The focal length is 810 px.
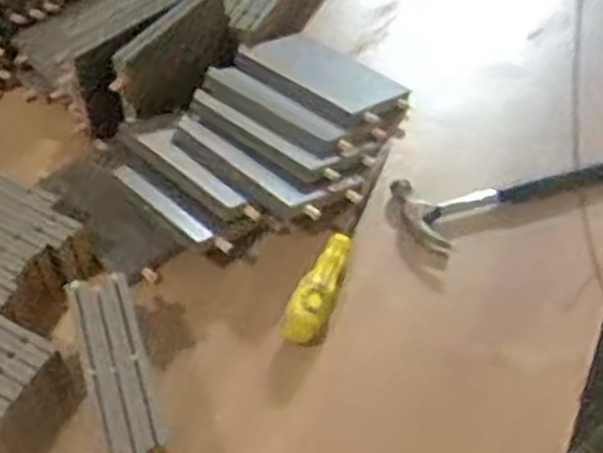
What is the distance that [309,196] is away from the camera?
0.73 meters

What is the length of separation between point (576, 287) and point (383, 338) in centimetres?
17.7

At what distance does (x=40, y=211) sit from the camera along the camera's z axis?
697 millimetres

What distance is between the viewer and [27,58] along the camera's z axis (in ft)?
2.91

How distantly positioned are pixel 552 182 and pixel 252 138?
0.963 feet

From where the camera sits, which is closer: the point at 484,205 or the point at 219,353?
the point at 219,353

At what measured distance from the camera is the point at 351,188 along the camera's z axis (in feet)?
2.53

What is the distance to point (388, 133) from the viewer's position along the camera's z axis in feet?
2.74

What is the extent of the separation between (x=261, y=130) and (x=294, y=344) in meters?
0.22

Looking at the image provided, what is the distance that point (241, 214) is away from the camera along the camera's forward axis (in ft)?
2.35

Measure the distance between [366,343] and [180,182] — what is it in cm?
22.3

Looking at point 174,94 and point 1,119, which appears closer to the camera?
point 174,94

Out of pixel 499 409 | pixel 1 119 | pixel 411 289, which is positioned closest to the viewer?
pixel 499 409

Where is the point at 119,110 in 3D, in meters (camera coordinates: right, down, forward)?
(-0.176, -0.112, 0.782)

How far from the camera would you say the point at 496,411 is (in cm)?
66.1

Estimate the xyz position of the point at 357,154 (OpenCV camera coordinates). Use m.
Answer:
(0.055, -0.070, 0.792)

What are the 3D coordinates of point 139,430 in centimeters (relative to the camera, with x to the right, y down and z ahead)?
(-11.3, 14.2, 56.1)

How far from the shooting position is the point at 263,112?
789mm

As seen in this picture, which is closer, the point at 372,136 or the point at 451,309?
the point at 451,309

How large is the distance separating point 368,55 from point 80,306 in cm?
46.7

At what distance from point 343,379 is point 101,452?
21.6 cm

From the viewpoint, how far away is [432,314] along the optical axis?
71.3 cm

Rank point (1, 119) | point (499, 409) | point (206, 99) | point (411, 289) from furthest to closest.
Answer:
point (1, 119) → point (206, 99) → point (411, 289) → point (499, 409)
